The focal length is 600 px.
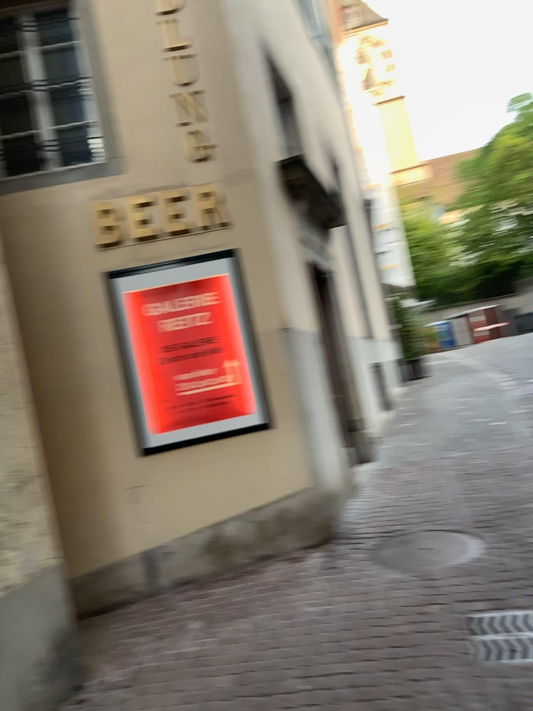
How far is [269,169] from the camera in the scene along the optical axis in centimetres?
485

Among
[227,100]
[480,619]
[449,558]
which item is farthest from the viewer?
[227,100]

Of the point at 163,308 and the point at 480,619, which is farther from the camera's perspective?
the point at 163,308

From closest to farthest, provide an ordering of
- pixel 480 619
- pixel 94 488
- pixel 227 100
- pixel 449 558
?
1. pixel 480 619
2. pixel 449 558
3. pixel 94 488
4. pixel 227 100

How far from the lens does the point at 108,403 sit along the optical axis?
4.57 m

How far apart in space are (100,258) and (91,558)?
2.29 meters

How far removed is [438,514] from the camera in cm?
465

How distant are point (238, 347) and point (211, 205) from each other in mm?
1142

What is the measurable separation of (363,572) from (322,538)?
2.63ft

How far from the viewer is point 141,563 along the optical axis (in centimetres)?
449

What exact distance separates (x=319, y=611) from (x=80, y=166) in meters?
3.66

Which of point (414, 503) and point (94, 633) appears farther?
point (414, 503)

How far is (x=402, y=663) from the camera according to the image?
9.06 feet

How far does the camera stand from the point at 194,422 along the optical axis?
4.70 metres

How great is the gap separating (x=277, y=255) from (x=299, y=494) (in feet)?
6.19

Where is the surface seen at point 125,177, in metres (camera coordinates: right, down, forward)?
(-1.12, -1.38, 4.70)

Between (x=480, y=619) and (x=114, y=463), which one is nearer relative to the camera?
(x=480, y=619)

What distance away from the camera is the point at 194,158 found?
475 cm

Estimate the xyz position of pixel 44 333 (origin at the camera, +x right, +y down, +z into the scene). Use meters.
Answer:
(-1.72, -0.16, 4.59)

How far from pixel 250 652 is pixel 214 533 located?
1462 mm

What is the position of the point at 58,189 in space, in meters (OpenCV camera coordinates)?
(-1.63, -1.28, 4.64)

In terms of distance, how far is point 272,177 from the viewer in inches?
191

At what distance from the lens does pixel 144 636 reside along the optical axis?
3678 mm
